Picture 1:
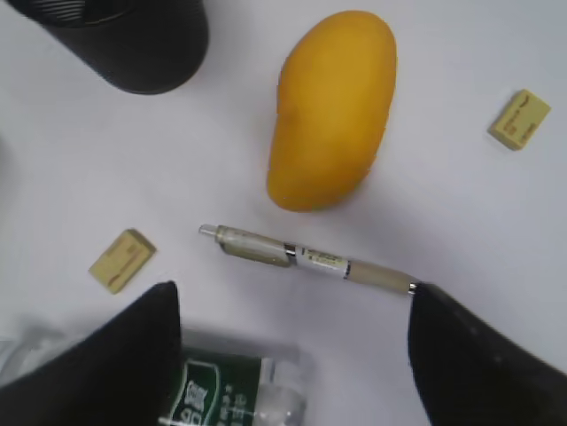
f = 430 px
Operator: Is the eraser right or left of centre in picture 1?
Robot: left
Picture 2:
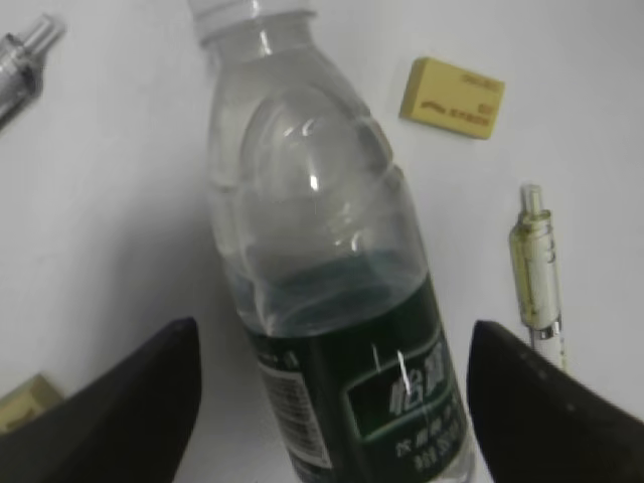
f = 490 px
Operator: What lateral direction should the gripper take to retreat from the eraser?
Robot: left
